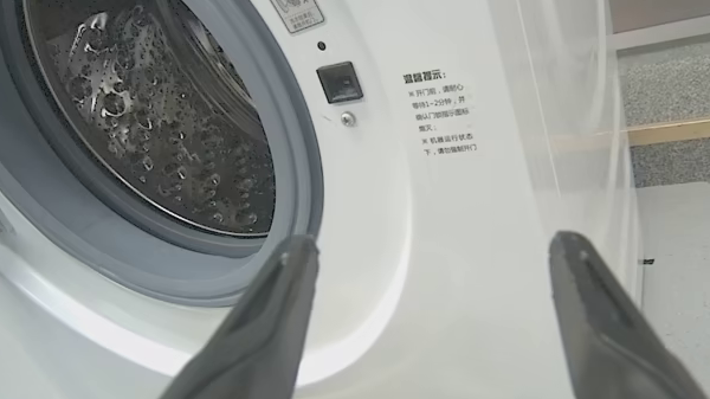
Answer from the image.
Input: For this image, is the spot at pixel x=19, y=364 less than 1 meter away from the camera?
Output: yes
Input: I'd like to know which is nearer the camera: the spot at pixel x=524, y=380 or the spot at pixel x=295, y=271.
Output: spot at pixel x=295, y=271
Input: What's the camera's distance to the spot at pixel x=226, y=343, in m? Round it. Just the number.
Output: 0.08
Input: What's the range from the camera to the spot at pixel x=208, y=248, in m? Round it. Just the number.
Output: 0.56
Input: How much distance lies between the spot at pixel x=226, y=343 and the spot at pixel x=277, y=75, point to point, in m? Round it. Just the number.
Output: 0.28
